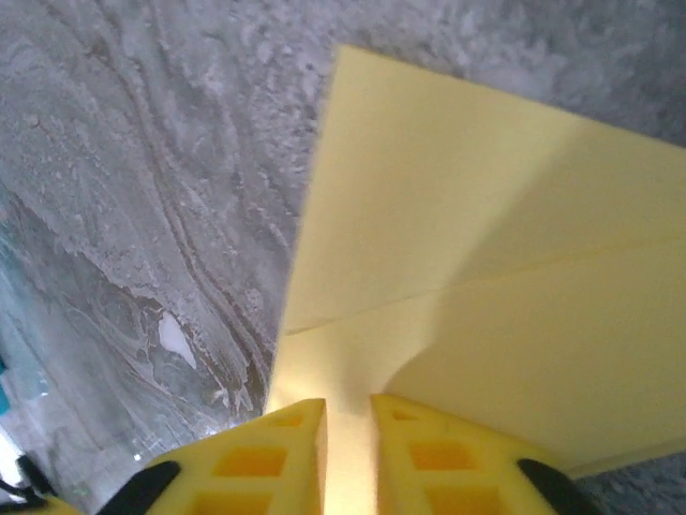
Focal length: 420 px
how far away is the surface at (x=143, y=270) from the camera in this shot
Roughly is fine.
6 in
What depth would a depth sensor at the camera report for the surface at (x=382, y=430)? Roughly is fine.
3 in
What's the distance between the surface at (x=143, y=270) and the surface at (x=379, y=251)? Roughly is fine.
4 in
Check which of the surface at (x=221, y=172) and the surface at (x=572, y=398) is farther from the camera.
the surface at (x=221, y=172)
How far back from the lens is the surface at (x=590, y=452)? Roughly is fine.
3 in
So how far away from us is the surface at (x=379, y=251) in this picture? Roughly is fine.
3 in
